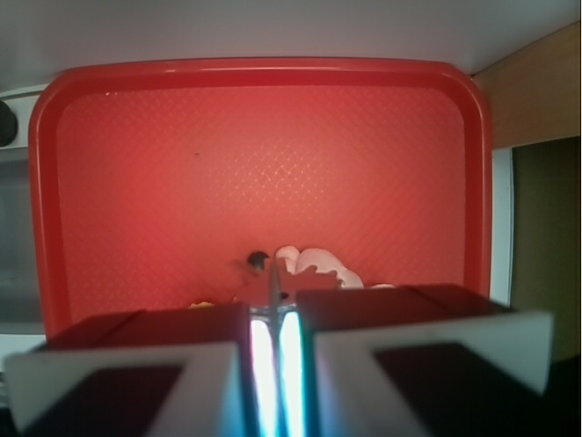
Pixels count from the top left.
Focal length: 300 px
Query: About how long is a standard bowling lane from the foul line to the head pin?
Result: It is about 18 metres, or 60 feet, long.
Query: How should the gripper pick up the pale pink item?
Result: Close the fingers gently around a narrow part of it and lift slowly, since it may be soft or thin.
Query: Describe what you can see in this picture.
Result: A red tray with a raised rim and a textured surface is seen from above, and most of it is empty. A pale pink, irregularly shaped item and a small dark item lie on it, partly behind the gripper at the bottom of the view. There is a wooden surface at the upper right.
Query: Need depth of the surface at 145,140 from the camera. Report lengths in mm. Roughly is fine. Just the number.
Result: 257
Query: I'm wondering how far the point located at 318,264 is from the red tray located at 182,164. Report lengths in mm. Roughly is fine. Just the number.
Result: 145
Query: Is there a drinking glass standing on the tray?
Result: No, there is no drinking glass on the tray.
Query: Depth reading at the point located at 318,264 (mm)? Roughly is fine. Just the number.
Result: 242
